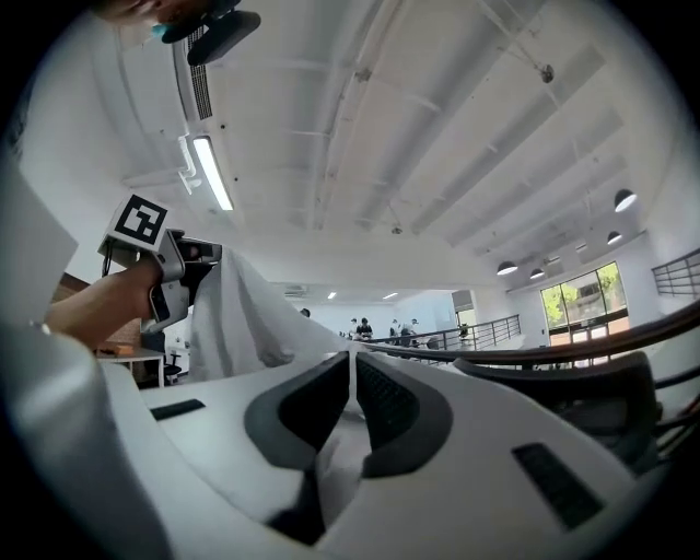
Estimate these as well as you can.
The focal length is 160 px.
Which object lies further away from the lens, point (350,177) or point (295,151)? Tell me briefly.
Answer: Looks like point (350,177).
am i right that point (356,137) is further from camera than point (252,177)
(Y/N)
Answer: N.
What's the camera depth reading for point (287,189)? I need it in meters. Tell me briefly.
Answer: Depth: 2.86 metres.
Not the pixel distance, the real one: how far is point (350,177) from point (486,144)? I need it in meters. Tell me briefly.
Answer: Best guess: 2.63 metres.
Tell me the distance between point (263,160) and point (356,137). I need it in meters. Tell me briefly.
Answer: About 1.55 metres apart.
